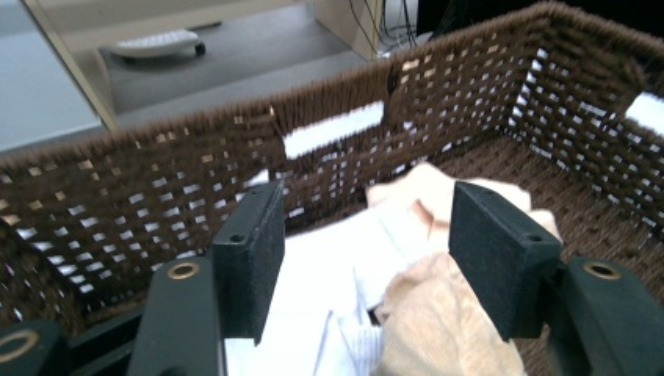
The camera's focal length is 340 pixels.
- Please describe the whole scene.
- Two black gripper fingers with brass-coloured round fittings are open over light fabric inside a dark brown woven container with cut-out handles. Beyond its rim there is a grey floor, pale furniture, a light-coloured wheeled base and some dark cables.
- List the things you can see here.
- Gripper fingers, woven basket, white and tan cloth, furniture, cables, grey floor
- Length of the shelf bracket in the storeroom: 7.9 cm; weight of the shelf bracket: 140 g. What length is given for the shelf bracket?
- 7.9 cm
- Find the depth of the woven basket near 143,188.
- around 0.184 m
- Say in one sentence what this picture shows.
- A robot gripper's two dark fingers reach into a brown woven basket holding some white and tan cloth.
